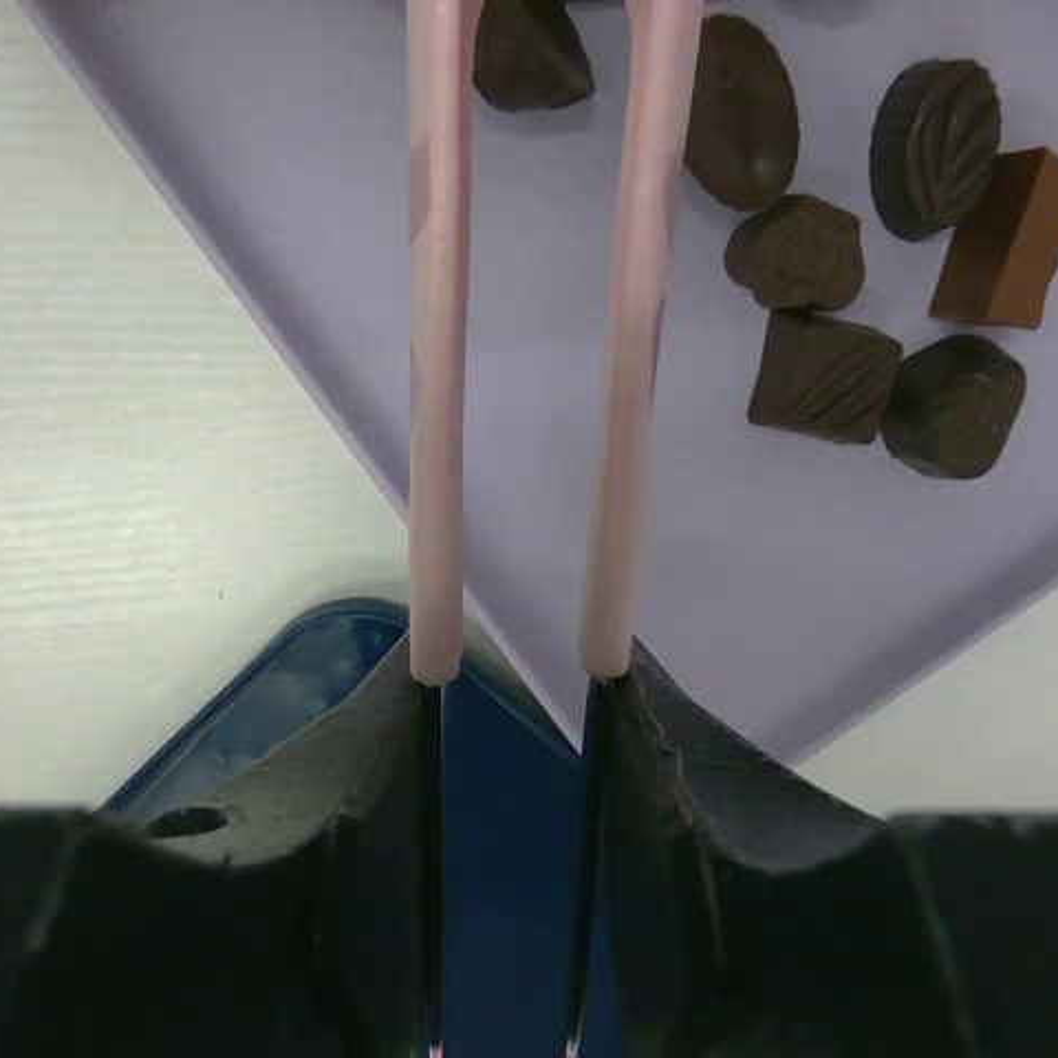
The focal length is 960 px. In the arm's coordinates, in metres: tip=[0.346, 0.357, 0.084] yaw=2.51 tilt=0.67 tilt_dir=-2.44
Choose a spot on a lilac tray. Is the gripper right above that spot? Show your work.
Lilac tray: at (834, 571)
Spot straight below the gripper: (466, 536)
Gap right in the image ≈ 0.089 m
Gap up in the image ≈ -0.013 m
Image right, in the arm's axes = (cos(yaw), sin(yaw)) = (cos(2.51), sin(2.51)) = (-0.807, 0.590)
Image up, in the arm's axes = (-sin(yaw), cos(yaw)) = (-0.590, -0.807)
Move = gap right · image right + gap up · image up = 0.089 · (-0.807, 0.590) + (-0.013) · (-0.590, -0.807) = (-0.064, 0.063) m
Goal = tip + move = (0.346, 0.357) + (-0.064, 0.063) = (0.282, 0.420) m
Length of the move = √((-0.064)² + 0.063²) = 0.090 m
Lined up (within 0.02 m)? 0.090 ≥ 0.02, so no
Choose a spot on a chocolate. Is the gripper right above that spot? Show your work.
Chocolate: at (940, 115)
Spot straight below the gripper: (466, 536)
Gap right in the image ≈ 0.097 m
Gap up in the image ≈ 0.088 m
Image right, in the arm's axes = (cos(yaw), sin(yaw)) = (cos(2.51), sin(2.51)) = (-0.807, 0.590)
Image up, in the arm's axes = (-sin(yaw), cos(yaw)) = (-0.590, -0.807)
Move = gap right · image right + gap up · image up = 0.097 · (-0.807, 0.590) + 0.088 · (-0.590, -0.807) = (-0.130, -0.014) m
Goal = tip + move = (0.346, 0.357) + (-0.130, -0.014) = (0.216, 0.343) m
Length of the move = √((-0.130)² + (-0.014)²) = 0.131 m
Lined up (within 0.02 m)? 0.131 ≥ 0.02, so no
